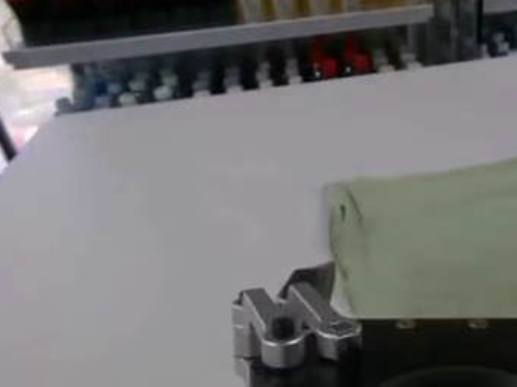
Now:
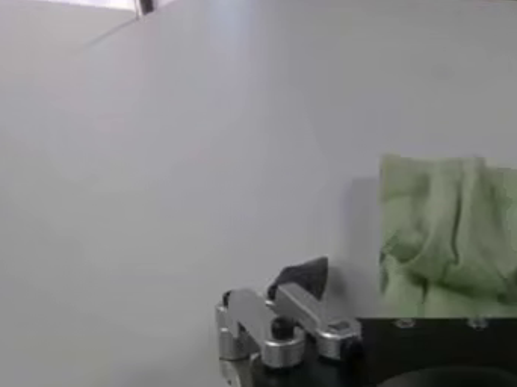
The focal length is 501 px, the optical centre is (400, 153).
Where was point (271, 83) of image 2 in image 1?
[166, 264]
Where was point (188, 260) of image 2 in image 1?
out of view
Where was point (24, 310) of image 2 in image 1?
out of view
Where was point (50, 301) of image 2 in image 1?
out of view
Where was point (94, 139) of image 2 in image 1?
out of view
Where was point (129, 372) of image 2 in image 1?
out of view
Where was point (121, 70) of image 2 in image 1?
out of view
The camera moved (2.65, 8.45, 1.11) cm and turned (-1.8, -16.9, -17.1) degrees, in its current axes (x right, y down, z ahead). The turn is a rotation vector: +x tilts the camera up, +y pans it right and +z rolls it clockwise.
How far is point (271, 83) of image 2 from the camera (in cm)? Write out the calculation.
Match in image 1: (166, 264)
Lens distortion: small
Without the rotation = (166, 264) rotated by (1.8, 16.9, 17.1) degrees = (310, 193)
Parallax in y = 193 − 83 = 110 px
Pixels from centre = 193 − 153 = 40 px
Depth = (focal length × move down − pixels from centre × move ahead) ÷ parallax = (501 × 8.45 − 40 × 1.11) ÷ 110 = (4233.45 − 44.4) ÷ 110 = 4189.05 ÷ 110 = 38.1 cm
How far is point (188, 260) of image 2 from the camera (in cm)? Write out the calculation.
Match in image 1: out of view, so can't triangulate
Depth by eye ≈ 23.1 cm
